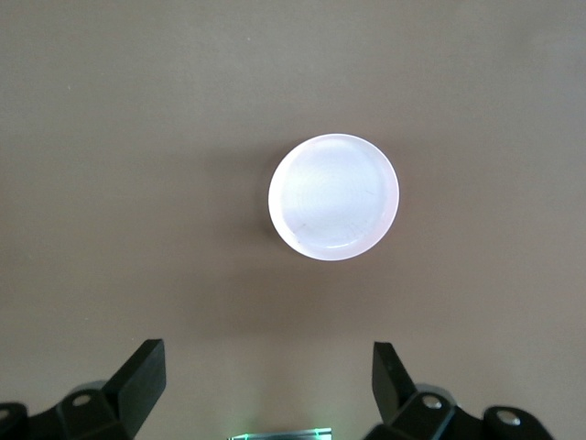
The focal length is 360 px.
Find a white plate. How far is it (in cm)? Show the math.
Pixel: (334, 196)
Endpoints: (287, 243), (380, 150)
Span in the image = √((380 - 287)² + (243 - 150)²) = 132 px
True span ≈ 18.6 cm
Depth = focal length × true span / span in the image = 360 × 18.6 / 132 = 50.7 cm
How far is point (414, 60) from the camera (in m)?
0.463
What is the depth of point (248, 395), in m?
0.624
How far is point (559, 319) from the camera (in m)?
0.601
